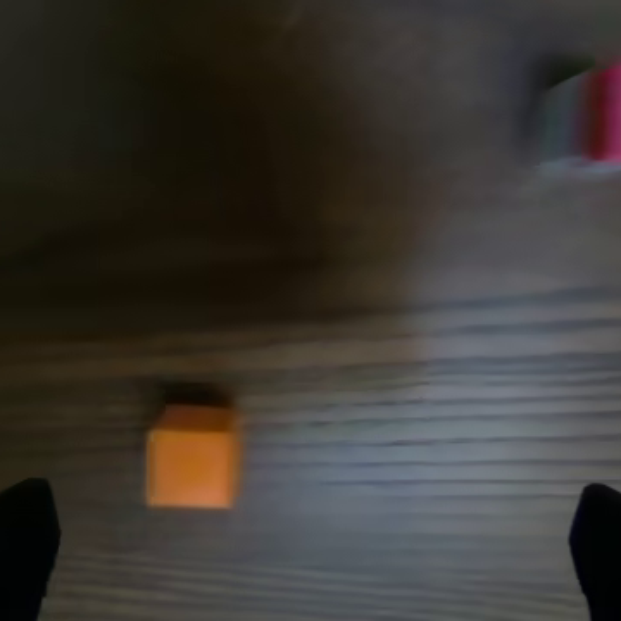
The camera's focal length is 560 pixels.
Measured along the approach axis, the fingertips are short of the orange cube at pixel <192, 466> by 5.6 cm.
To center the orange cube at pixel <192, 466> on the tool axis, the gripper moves 3.8 cm left and 4.1 cm down.
